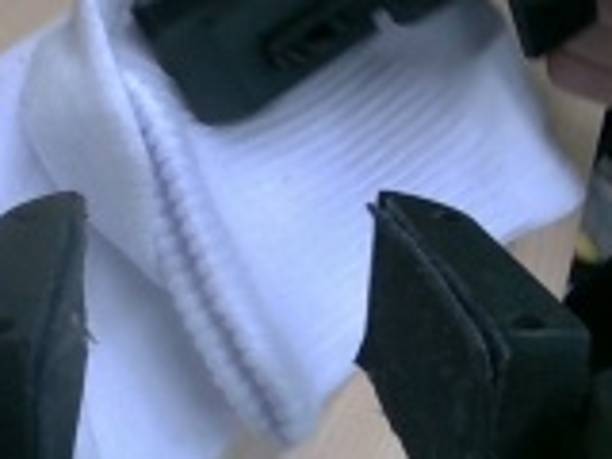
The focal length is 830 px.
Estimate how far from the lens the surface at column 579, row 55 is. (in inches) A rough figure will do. 8in.
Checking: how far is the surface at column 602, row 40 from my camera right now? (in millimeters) 198mm.
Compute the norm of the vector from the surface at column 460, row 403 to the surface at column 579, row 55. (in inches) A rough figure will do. 6in.
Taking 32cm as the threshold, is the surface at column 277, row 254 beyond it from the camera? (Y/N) N.
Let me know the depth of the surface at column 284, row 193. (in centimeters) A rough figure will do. 18cm.
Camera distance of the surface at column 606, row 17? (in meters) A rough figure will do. 0.19m.
